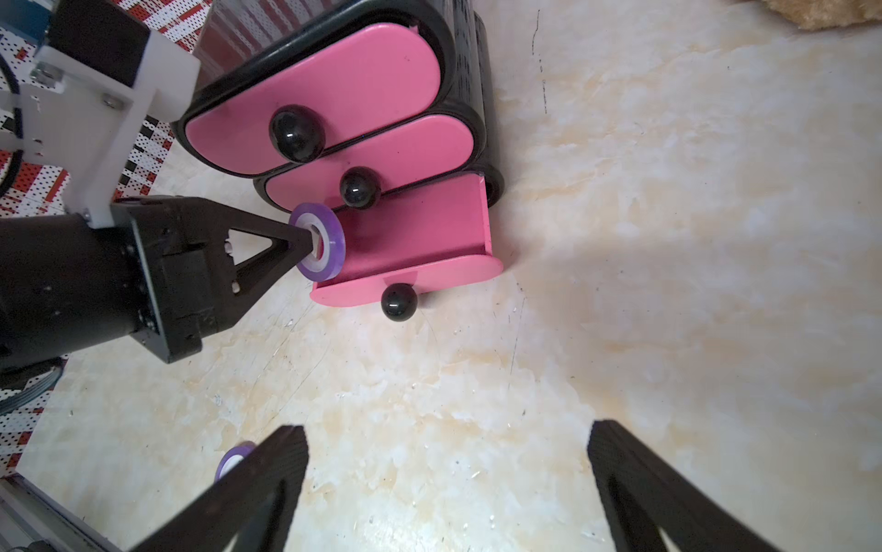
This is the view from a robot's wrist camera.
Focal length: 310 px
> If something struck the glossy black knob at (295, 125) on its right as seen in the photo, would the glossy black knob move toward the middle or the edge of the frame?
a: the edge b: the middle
a
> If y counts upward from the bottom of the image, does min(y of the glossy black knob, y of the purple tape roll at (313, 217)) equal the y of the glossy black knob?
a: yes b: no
b
